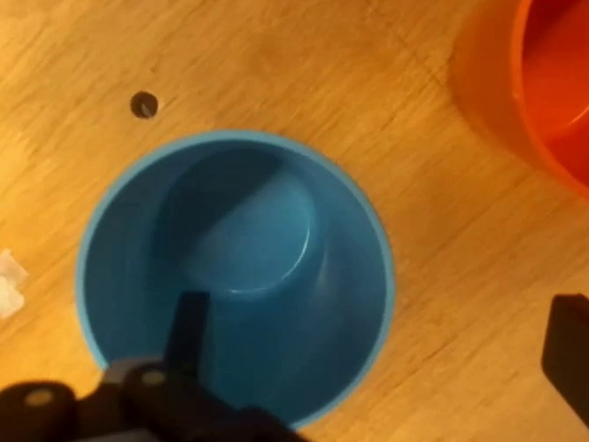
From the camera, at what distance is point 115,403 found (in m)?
0.11

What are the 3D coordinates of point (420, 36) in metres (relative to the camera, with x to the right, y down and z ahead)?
(0.044, -0.064, 0.232)

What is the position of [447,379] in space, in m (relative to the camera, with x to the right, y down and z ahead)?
(0.060, 0.063, 0.258)

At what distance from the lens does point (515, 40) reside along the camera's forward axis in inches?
5.84

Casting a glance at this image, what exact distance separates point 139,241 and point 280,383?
6.6cm

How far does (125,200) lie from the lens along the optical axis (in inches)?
6.70

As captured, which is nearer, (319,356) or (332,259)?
(319,356)

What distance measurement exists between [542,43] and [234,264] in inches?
5.23

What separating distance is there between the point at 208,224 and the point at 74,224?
0.167ft

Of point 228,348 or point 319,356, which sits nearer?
point 319,356

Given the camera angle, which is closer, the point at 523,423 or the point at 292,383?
the point at 292,383

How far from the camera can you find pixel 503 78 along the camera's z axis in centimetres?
15.7

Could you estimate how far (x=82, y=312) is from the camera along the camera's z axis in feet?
0.52

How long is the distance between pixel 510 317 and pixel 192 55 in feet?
0.51

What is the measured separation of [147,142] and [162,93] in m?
0.02

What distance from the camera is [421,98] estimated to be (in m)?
0.24

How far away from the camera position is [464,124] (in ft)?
0.78

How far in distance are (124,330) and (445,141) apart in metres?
0.13

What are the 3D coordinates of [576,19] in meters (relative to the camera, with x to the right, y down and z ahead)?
(0.095, -0.068, 0.230)

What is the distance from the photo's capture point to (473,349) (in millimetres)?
256

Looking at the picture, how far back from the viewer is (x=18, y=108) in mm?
231

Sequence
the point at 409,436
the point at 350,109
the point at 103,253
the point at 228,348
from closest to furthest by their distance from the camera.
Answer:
the point at 103,253
the point at 228,348
the point at 350,109
the point at 409,436

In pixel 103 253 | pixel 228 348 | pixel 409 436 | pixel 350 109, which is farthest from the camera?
pixel 409 436
